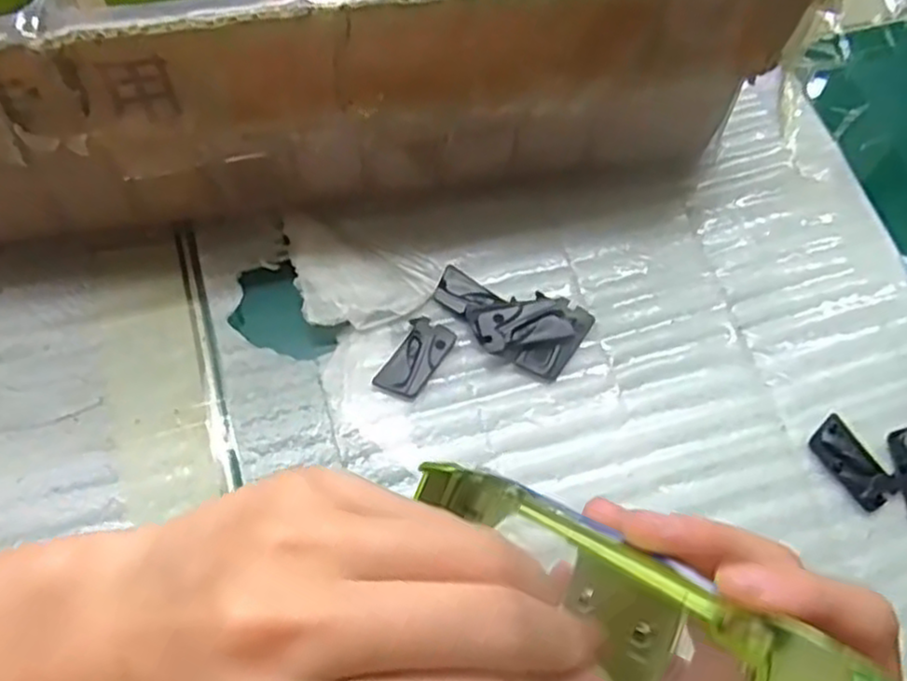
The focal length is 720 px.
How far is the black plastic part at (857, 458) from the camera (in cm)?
26.3
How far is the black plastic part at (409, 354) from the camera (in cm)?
27.4
